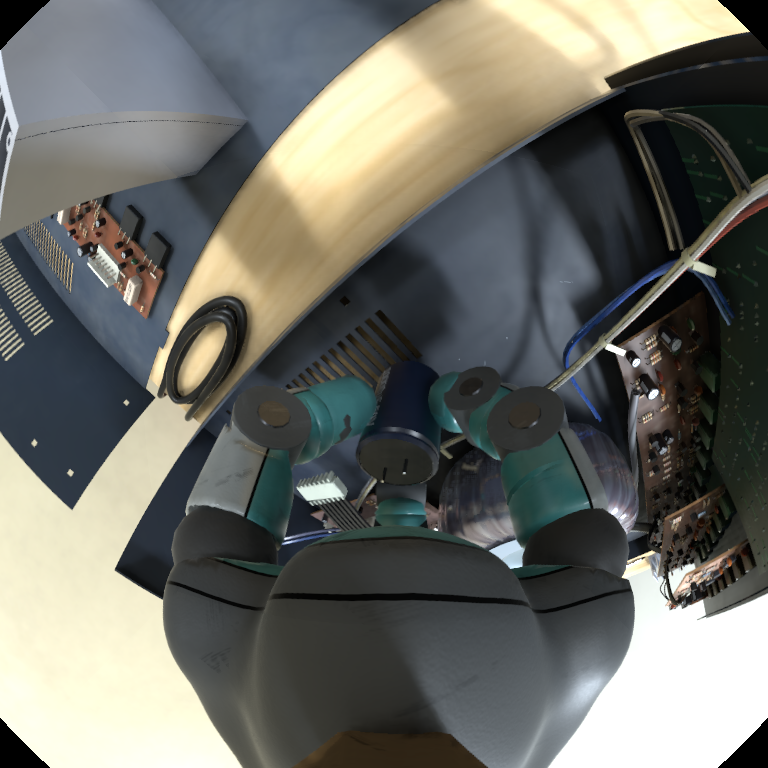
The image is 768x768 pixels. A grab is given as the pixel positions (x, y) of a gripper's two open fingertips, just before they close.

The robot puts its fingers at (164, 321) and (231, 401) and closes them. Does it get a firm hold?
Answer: Yes

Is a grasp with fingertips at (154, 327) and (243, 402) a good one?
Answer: Yes

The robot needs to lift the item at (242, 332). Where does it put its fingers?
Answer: [[165, 329], [234, 393]]

